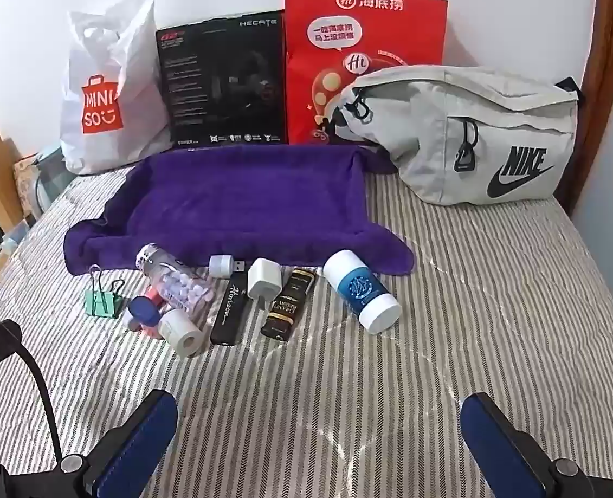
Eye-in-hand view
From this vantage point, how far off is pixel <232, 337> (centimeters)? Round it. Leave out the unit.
27
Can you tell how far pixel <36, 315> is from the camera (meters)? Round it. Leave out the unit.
0.30
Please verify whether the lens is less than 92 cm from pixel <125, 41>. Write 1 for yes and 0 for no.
1
